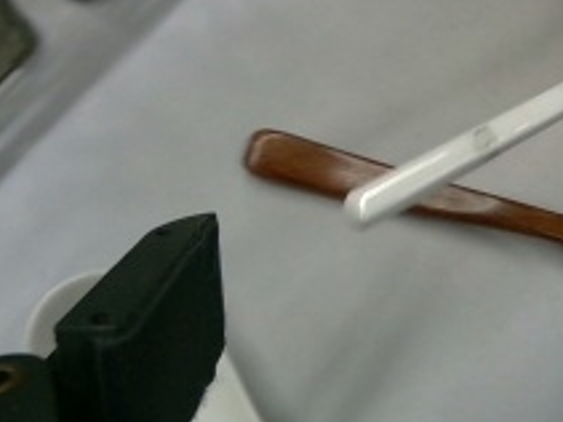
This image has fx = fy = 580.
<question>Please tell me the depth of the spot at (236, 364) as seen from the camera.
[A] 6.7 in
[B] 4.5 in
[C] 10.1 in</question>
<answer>A</answer>
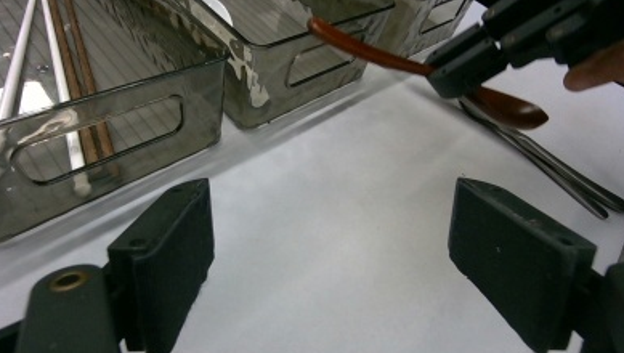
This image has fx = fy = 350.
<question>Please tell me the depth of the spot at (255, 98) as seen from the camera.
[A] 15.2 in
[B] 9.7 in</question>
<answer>B</answer>
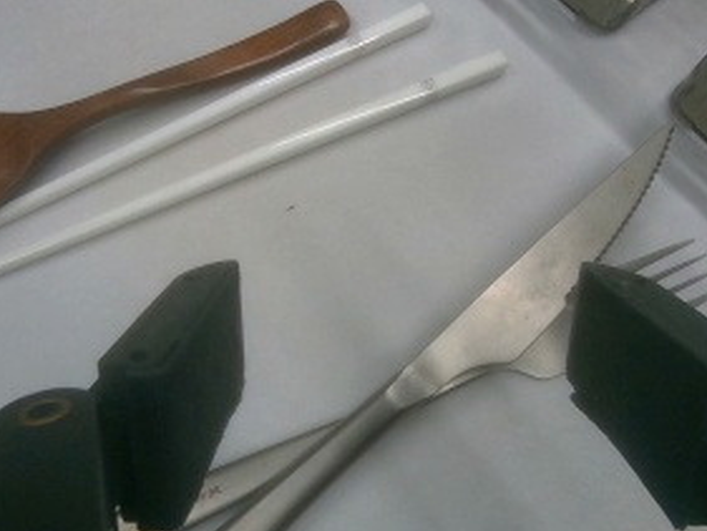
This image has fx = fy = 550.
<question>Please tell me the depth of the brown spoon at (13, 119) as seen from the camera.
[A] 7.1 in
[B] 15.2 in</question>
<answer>A</answer>
